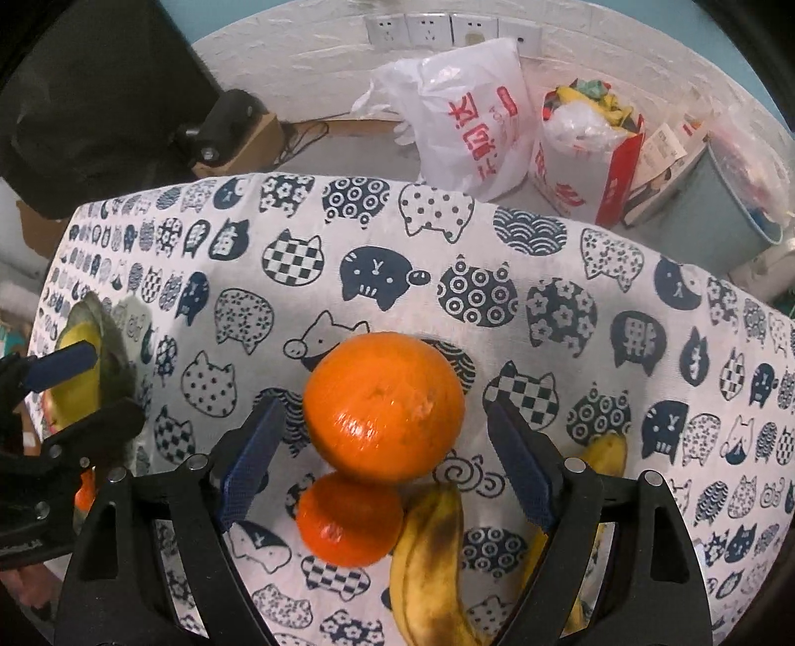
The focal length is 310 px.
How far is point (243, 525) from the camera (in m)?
0.14
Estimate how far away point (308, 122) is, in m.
0.73
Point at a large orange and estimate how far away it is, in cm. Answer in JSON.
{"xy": [384, 406], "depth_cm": 10.0}
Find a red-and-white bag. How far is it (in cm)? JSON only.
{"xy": [587, 164], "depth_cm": 32.6}
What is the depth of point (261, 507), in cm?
14.4
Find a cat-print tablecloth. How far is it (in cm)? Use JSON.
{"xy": [497, 298], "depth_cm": 14.7}
